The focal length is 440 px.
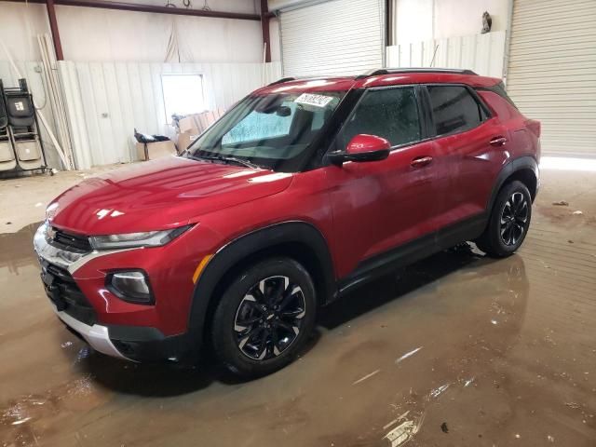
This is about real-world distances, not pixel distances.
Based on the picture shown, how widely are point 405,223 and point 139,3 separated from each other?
32.8 ft

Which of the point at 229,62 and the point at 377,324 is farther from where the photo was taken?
the point at 229,62

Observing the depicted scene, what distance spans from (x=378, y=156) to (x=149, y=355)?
4.95ft

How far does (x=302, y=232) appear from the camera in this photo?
230cm

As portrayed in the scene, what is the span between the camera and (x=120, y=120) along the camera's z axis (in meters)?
10.4

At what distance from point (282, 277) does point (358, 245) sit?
22.3 inches

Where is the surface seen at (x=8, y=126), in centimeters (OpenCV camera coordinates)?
(-557, -187, 855)

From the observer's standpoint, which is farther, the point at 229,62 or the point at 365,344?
the point at 229,62

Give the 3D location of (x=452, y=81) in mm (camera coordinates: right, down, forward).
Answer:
(1133, -1044, 3264)

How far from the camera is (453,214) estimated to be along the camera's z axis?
3186mm

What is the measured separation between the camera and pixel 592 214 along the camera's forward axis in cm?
504

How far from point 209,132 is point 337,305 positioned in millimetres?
1577

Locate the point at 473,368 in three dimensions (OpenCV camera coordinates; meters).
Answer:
(0.95, 0.78, 2.40)

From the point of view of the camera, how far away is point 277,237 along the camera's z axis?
2.21m

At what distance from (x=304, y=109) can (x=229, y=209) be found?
1.04 meters

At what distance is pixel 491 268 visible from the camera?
145 inches

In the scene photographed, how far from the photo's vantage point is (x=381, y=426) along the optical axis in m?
2.01

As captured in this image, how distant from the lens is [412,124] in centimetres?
294

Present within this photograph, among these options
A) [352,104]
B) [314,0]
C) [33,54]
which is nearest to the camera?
[352,104]

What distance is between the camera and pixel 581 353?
2.49 m

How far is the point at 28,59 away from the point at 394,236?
9.50 m

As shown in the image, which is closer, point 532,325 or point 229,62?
point 532,325

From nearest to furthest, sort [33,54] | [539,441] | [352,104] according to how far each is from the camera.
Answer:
1. [539,441]
2. [352,104]
3. [33,54]
